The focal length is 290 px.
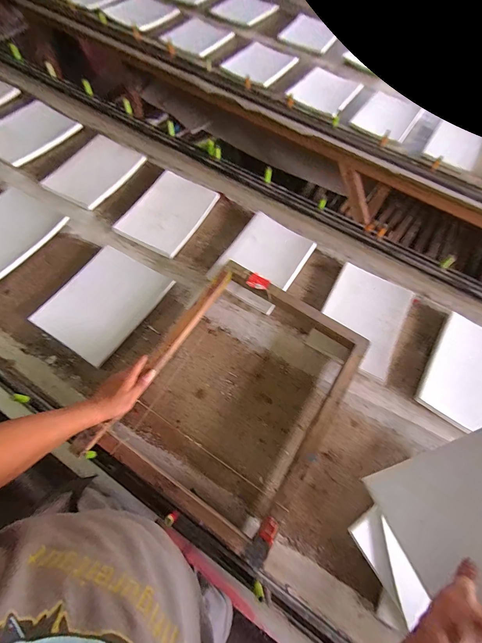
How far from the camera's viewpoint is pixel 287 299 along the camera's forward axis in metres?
0.720

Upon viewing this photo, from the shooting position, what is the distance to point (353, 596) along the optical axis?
501 millimetres

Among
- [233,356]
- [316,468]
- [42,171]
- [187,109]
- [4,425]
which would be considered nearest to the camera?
[4,425]

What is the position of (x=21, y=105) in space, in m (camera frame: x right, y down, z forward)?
(-0.735, -0.723, 0.973)

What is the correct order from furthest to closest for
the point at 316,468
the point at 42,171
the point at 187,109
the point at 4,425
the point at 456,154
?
the point at 187,109 > the point at 456,154 > the point at 42,171 > the point at 316,468 > the point at 4,425

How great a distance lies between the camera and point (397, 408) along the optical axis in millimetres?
658

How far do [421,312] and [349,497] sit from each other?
48.8cm

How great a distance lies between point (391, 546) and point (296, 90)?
1.349 meters

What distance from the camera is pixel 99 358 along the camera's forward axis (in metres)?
0.658

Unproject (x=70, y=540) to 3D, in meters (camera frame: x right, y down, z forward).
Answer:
(-0.192, 0.246, 0.327)

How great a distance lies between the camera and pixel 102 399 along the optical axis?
1.794ft

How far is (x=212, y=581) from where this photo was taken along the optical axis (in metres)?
0.508

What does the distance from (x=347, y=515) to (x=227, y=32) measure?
1710 millimetres

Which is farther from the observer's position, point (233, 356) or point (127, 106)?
point (127, 106)

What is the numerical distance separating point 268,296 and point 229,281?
0.112 m

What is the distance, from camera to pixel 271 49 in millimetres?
1183

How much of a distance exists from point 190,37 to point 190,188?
0.770m

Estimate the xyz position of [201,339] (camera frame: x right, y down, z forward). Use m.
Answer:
(-0.096, 0.044, 0.702)

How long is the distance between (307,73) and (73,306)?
1233 mm

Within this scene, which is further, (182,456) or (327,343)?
(327,343)

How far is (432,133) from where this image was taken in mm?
1031

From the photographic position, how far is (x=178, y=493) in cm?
55.2
